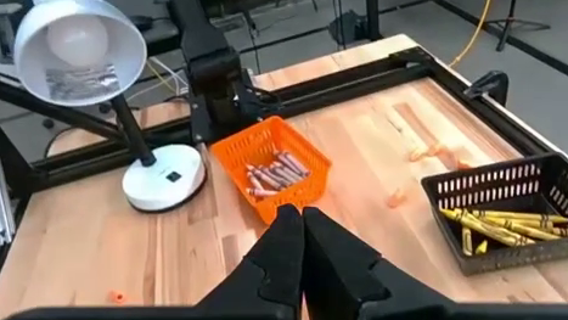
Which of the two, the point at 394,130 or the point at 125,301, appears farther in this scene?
the point at 394,130

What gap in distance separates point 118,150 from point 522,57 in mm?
2340

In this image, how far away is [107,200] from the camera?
23.91 inches

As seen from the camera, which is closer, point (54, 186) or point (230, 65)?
point (230, 65)

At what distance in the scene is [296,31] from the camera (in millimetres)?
3050

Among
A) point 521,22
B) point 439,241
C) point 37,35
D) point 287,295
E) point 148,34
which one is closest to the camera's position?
point 287,295

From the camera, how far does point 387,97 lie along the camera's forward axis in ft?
2.234

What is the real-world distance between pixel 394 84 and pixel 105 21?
1.606ft

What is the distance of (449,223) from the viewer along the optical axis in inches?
17.81

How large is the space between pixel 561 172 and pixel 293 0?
345.0 centimetres

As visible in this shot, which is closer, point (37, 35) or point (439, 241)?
point (37, 35)

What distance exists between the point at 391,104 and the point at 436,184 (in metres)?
0.247

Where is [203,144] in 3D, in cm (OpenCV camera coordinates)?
(-13.6, -2.7, 66.0)

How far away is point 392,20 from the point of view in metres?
2.946

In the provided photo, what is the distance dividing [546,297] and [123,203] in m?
0.543

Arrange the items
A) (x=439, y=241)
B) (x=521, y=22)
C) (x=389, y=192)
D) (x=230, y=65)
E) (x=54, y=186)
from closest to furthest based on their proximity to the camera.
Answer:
1. (x=439, y=241)
2. (x=389, y=192)
3. (x=230, y=65)
4. (x=54, y=186)
5. (x=521, y=22)

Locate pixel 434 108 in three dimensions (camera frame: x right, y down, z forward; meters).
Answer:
(0.239, -0.082, 0.635)

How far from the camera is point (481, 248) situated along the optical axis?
425 mm

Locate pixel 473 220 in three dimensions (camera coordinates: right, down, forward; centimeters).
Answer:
(20.6, 6.6, 43.8)

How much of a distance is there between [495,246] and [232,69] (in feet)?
1.396

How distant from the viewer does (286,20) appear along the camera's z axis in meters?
3.265

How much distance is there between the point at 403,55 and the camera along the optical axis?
742 millimetres

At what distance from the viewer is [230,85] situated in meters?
0.644
